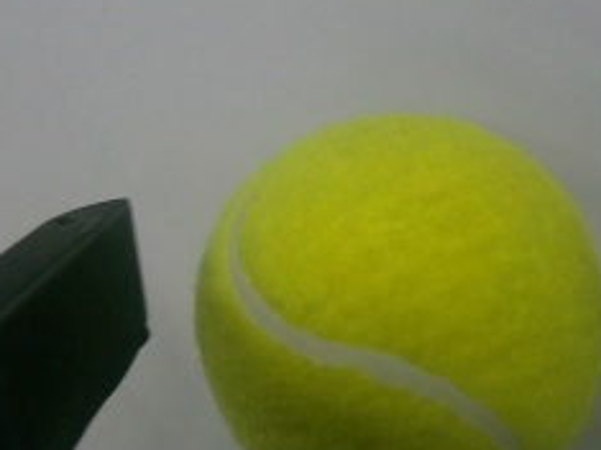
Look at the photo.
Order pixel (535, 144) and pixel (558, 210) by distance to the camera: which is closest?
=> Pixel (558, 210)
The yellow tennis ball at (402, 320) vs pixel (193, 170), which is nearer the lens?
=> The yellow tennis ball at (402, 320)
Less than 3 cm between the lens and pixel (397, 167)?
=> No
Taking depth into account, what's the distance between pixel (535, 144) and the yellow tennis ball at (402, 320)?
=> 8.8 cm
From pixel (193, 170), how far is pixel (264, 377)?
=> 9.5 cm
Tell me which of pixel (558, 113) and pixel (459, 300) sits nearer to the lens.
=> Pixel (459, 300)
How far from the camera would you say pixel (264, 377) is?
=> 7.1 cm
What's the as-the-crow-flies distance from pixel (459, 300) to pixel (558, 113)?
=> 9.2 cm
